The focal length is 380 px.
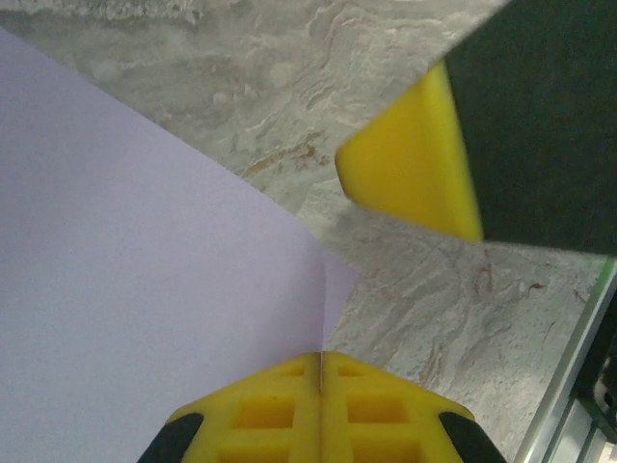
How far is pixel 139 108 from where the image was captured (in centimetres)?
12.5

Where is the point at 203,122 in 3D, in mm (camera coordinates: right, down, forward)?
(-39, -39, 134)

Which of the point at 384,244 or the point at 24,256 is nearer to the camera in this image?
the point at 24,256

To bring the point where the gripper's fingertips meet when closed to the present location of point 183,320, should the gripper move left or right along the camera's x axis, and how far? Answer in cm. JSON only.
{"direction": "left", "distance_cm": 4.5}

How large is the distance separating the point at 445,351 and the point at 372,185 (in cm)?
12.2

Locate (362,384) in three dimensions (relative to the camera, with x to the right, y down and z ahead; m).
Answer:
(0.009, 0.029, 0.072)

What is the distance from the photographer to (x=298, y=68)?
0.15 meters

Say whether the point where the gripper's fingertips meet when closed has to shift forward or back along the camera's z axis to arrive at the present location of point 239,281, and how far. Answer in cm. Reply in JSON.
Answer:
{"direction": "forward", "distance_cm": 4.2}

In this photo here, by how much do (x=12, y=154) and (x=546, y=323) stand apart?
258mm

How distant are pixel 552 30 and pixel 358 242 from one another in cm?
10.9

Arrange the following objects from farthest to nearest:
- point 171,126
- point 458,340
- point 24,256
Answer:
point 458,340
point 171,126
point 24,256

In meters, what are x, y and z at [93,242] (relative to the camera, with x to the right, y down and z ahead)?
(-0.068, 0.003, 0.117)

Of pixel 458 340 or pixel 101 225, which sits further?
pixel 458 340

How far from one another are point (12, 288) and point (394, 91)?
0.535 feet

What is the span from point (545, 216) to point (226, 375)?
10.9 centimetres

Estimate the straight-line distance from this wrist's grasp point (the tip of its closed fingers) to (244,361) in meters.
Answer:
0.05

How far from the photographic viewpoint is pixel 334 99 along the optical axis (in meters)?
0.16

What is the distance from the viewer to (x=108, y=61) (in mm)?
121

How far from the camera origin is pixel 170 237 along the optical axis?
0.414 feet

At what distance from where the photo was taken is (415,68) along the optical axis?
18.1 centimetres

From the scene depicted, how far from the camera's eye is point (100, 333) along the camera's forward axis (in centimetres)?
11.6

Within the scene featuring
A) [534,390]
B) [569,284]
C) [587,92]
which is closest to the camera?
[587,92]

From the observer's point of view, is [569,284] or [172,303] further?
[569,284]

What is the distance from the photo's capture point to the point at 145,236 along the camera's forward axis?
123 millimetres

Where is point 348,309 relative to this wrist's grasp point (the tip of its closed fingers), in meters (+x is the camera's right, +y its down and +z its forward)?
(0.013, -0.003, 0.064)

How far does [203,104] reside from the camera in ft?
0.44

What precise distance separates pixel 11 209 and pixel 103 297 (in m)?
0.04
